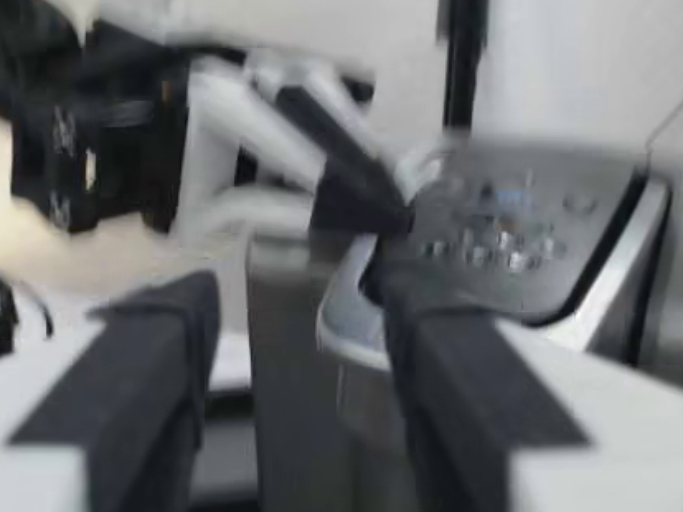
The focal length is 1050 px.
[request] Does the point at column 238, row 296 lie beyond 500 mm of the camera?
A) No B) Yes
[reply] B
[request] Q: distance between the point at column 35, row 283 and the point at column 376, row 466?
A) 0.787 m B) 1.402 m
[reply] A
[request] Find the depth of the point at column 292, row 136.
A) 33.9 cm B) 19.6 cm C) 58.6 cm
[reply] A
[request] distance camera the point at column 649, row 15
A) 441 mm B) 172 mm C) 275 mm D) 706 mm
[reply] D
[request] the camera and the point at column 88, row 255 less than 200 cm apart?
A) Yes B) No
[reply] A
